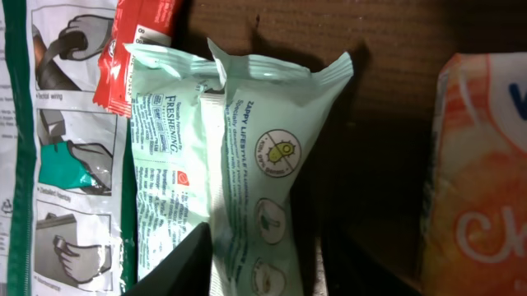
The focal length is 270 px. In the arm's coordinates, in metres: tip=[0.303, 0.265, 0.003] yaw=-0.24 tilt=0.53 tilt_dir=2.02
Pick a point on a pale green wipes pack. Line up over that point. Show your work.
Pale green wipes pack: pixel (218, 180)
Spot straight below the gripper: (260, 244)
Offset right in the image ≈ -0.009 m
Offset up in the image ≈ 0.025 m
Image right, in the arm's axes = (cos(yaw), sin(yaw)) = (cos(-0.24), sin(-0.24)) = (0.971, -0.238)
Image up, in the arm's axes = (-sin(yaw), cos(yaw)) = (0.238, 0.971)
Move = offset right · image right + offset up · image up = -0.009 · (0.971, -0.238) + 0.025 · (0.238, 0.971) = (-0.003, 0.026) m
Target = tip + move = (0.303, 0.265) + (-0.003, 0.026) = (0.300, 0.291) m
Distance to move = √((-0.003)² + 0.026²) = 0.026 m
Lined up to begin with (within 0.02 m)? 0.026 ≥ 0.02, so no
